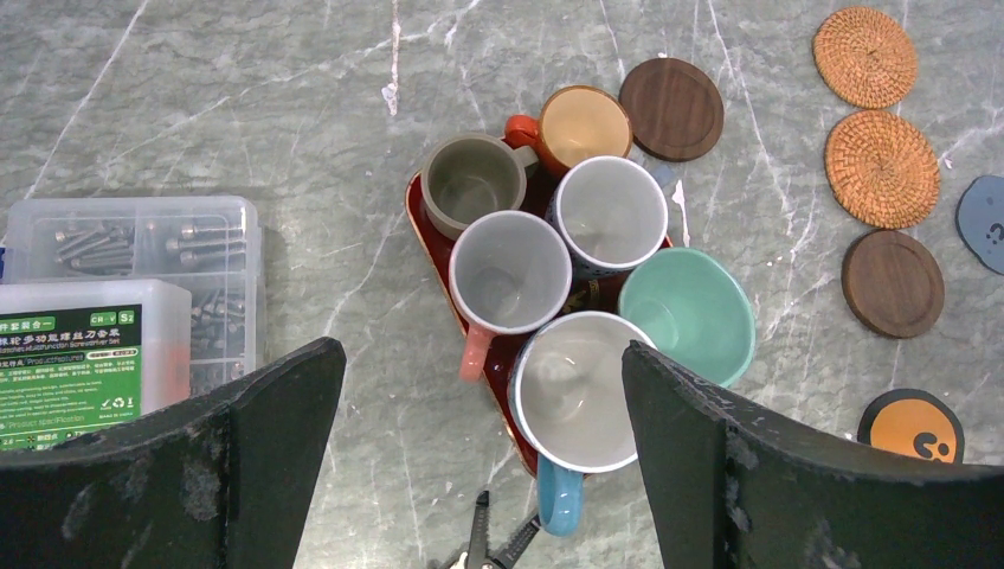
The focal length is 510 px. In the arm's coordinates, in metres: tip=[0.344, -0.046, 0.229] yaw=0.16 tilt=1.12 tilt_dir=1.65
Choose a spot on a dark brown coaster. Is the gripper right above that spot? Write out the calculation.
Dark brown coaster: pixel (670, 97)
Where the gripper would land: (444, 380)
Gap right in the image: about 0.176 m
Gap up in the image: about 0.228 m
Image right, in the arm's axes = (cos(yaw), sin(yaw)) = (cos(0.16), sin(0.16)) = (0.987, 0.159)
Image up, in the arm's axes = (-sin(yaw), cos(yaw)) = (-0.159, 0.987)
Move = gap right * image right + gap up * image up = 0.176 * (0.987, 0.159) + 0.228 * (-0.159, 0.987) = (0.137, 0.253) m
New position = tip + move = (0.344, -0.046) + (0.137, 0.253) = (0.481, 0.207) m
Length of the move = sqrt(0.137^2 + 0.253^2) = 0.288 m
Lined up (within 0.02 m)? 0.288 >= 0.02, so no
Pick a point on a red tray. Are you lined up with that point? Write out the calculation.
Red tray: pixel (591, 295)
Where the gripper would land: (444, 380)
Gap right in the image: about 0.105 m
Gap up in the image: about 0.062 m
Image right, in the arm's axes = (cos(yaw), sin(yaw)) = (cos(0.16), sin(0.16)) = (0.987, 0.159)
Image up, in the arm's axes = (-sin(yaw), cos(yaw)) = (-0.159, 0.987)
Move = gap right * image right + gap up * image up = 0.105 * (0.987, 0.159) + 0.062 * (-0.159, 0.987) = (0.094, 0.078) m
New position = tip + move = (0.344, -0.046) + (0.094, 0.078) = (0.438, 0.032) m
Length of the move = sqrt(0.094^2 + 0.078^2) = 0.122 m
Lined up (within 0.02 m)? 0.122 >= 0.02, so no
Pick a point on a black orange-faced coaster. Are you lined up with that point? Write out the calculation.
Black orange-faced coaster: pixel (911, 427)
Where the gripper would land: (444, 380)
Gap right in the image: about 0.367 m
Gap up in the image: about -0.032 m
Image right, in the arm's axes = (cos(yaw), sin(yaw)) = (cos(0.16), sin(0.16)) = (0.987, 0.159)
Image up, in the arm's axes = (-sin(yaw), cos(yaw)) = (-0.159, 0.987)
Move = gap right * image right + gap up * image up = 0.367 * (0.987, 0.159) + (-0.032) * (-0.159, 0.987) = (0.367, 0.027) m
New position = tip + move = (0.344, -0.046) + (0.367, 0.027) = (0.711, -0.019) m
Length of the move = sqrt(0.367^2 + 0.027^2) = 0.368 m
Lined up (within 0.02 m)? 0.368 >= 0.02, so no
